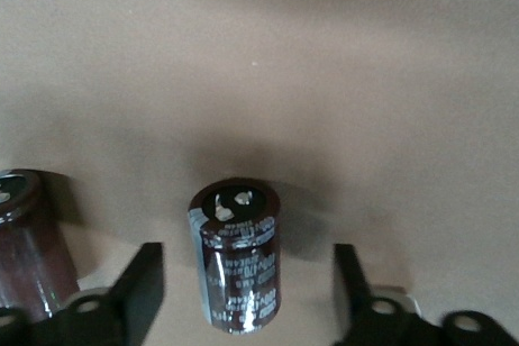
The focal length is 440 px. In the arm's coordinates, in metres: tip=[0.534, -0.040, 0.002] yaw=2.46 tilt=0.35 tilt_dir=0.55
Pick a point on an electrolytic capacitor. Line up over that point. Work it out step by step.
Electrolytic capacitor: at (231, 212)
Going straight down, the gripper lands at: (246, 278)
Error right in the picture ≈ -0.001 m
Error up in the picture ≈ 0.036 m
Picture right, in the arm's axes = (cos(yaw), sin(yaw)) = (cos(2.46), sin(2.46)) = (-0.777, 0.630)
Picture up, in the arm's axes = (-sin(yaw), cos(yaw)) = (-0.630, -0.777)
Move = error right * picture right + error up * picture up = -0.001 * (-0.777, 0.630) + 0.036 * (-0.630, -0.777) = (-0.022, -0.029) m
New position = tip + move = (0.534, -0.040) + (-0.022, -0.029) = (0.512, -0.069) m
Distance to move = sqrt((-0.022)^2 + (-0.029)^2) = 0.036 m
Lined up before the move (within 0.02 m)? 0.036 >= 0.02, so no
